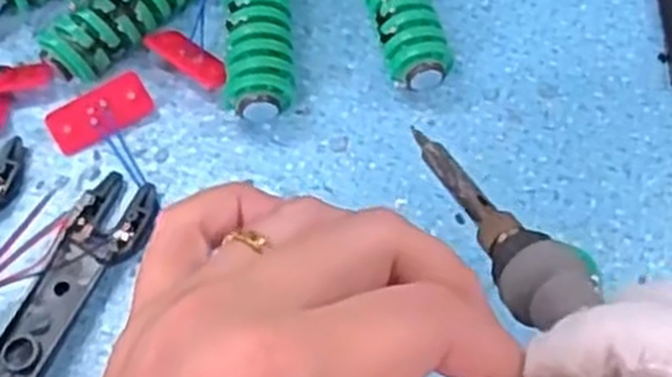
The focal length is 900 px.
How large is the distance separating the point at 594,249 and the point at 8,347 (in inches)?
8.08

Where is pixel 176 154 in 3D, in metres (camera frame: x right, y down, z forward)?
(-0.061, -0.013, 0.353)

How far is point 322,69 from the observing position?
0.365m

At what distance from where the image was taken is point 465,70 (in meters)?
0.361

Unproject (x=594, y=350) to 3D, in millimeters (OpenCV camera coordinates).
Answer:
(56, 35, 194)

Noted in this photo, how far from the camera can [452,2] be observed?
1.235 ft

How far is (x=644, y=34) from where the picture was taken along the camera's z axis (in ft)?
1.192

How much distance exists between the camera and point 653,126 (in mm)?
345

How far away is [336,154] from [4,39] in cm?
14.9

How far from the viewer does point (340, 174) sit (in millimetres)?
344

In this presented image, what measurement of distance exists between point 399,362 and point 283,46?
0.191 meters

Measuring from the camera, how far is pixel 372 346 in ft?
0.599

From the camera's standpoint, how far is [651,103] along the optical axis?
34.9 cm

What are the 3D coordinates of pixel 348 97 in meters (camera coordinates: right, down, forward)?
(0.005, -0.036, 0.359)

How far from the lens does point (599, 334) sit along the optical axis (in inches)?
7.65

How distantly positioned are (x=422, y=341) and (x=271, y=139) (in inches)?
6.98
